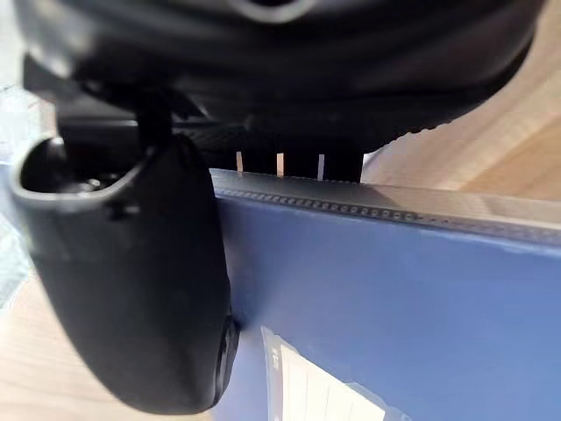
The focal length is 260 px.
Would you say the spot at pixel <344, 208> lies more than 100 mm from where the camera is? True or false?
false
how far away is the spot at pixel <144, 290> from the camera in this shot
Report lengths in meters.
roughly 0.054 m
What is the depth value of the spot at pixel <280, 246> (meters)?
roughly 0.073 m
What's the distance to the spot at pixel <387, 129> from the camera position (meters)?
roughly 0.066 m
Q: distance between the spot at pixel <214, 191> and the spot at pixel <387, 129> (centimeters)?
roughly 4.8 cm
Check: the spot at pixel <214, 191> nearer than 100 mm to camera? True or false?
true
